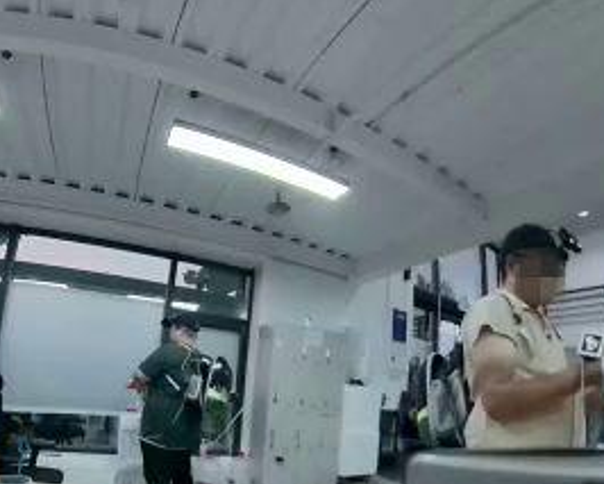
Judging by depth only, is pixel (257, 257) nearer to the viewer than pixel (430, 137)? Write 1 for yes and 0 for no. 0
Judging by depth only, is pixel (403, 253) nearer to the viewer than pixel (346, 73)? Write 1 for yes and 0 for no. 0
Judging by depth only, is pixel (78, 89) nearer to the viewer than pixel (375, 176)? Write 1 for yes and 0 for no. 1
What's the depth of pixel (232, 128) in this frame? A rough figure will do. That's 8 feet.
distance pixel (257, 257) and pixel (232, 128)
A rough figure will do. Estimated: 5 feet.
